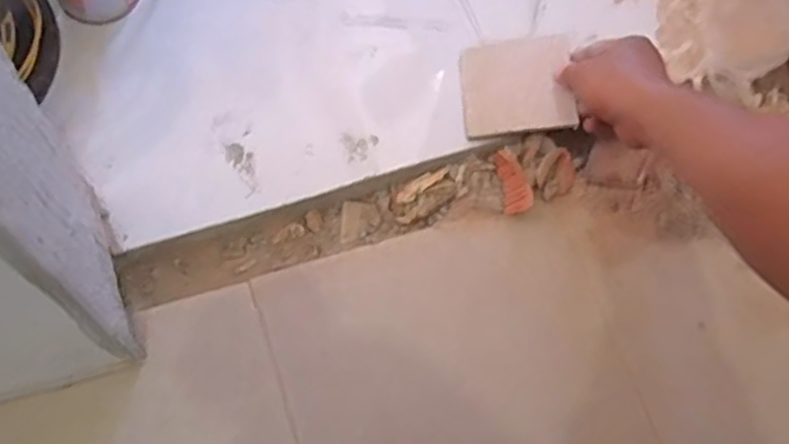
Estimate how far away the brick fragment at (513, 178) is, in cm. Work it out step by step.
Opposite edges: (507, 148), (520, 214)
True size ≈ 6.3 cm
Size in the image = √((520 - 507)² + (214 - 148)²) = 67 px
Focal length ≈ 700 px
Distance = focal length × true size / size in the image = 700 × 6.3 / 67 = 65.8 cm
